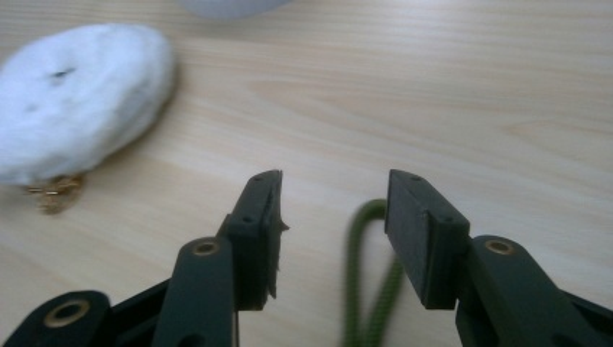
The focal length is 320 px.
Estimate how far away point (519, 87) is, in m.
0.154
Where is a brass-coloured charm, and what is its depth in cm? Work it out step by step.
Position in the image: (58, 193)
Edge pixels: (38, 201), (83, 187)
Span in pixels = √((83 - 38)² + (201 - 187)²) = 47 px
Physical span ≈ 3.1 cm
Distance = focal length × physical span / span in pixels = 320 × 3.1 / 47 = 21.1 cm
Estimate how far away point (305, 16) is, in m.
0.211
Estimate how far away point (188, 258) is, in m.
0.065
